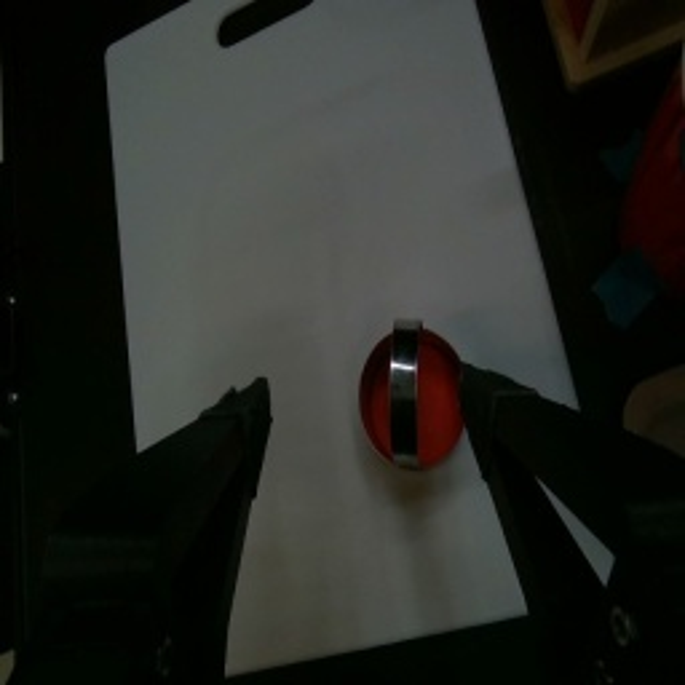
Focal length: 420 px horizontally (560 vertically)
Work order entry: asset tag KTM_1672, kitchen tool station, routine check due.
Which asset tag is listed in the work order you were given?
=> KTM_1672
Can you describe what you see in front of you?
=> A round red object with a shiny metal band across it is on a white board, between the two dark fingers of my open gripper, in a dimly lit scene.
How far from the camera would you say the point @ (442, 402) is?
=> Roughly 222 millimetres from the viewpoint.
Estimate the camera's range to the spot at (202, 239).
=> That's 290 millimetres.
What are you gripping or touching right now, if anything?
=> Not gripping anything; one finger may be touching the round red object
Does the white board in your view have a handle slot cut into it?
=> Yes, there is a slot cut near the far edge of the board.
